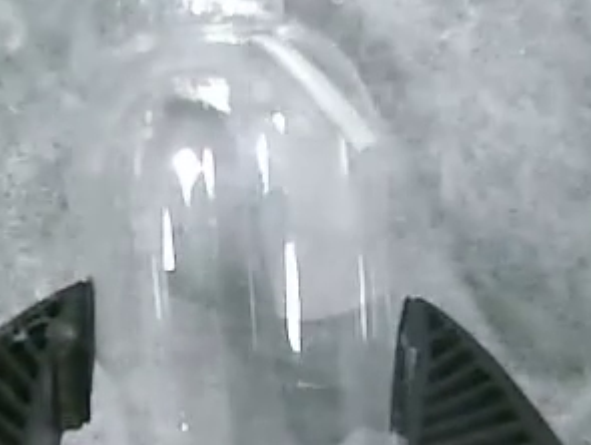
what depth is the spot at [51, 189] at
Options: 6 in | 2 in | 11 in | 3 in
6 in
Guess how far the spot at [93, 59] is from the lens.
Options: 6 in | 9 in
6 in
8 in: is the spot at [59, 131] farther than that from the camera?
Options: Yes | No
No
the depth at the spot at [267, 135]?
Options: 5 in | 11 in
5 in
What's the distance from my viewpoint to the spot at [477, 433]?
Options: 27 in | 15 in | 4 in | 8 in
4 in
Determine whether the spot at [447, 171] is positioned at a distance of less than 3 in from the camera.
Options: Yes | No
No
Report the depth value at the spot at [91, 253].
Options: 11 in | 6 in | 23 in
6 in
